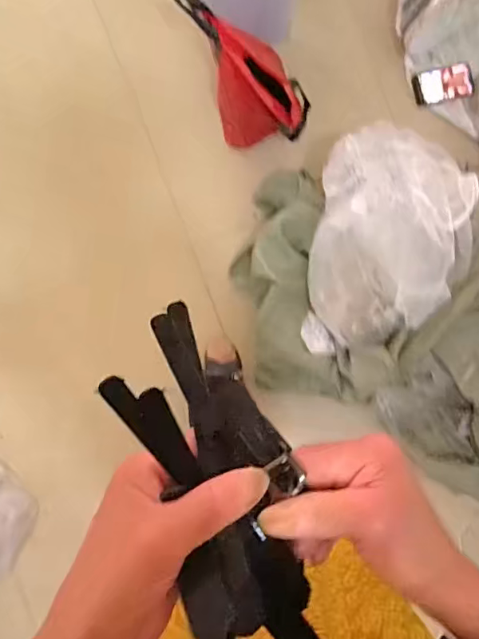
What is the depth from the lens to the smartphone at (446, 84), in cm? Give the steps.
Opposite edges: (413, 92), (473, 78)
Real size parallel to the image plane ≈ 16.0 cm
Apparent size = √((473 - 413)² + (92 - 78)²) = 62 px
Focal length ≈ 490 px
Distance = focal length · real size / apparent size = 490 · 16.0 / 62 = 126.5 cm
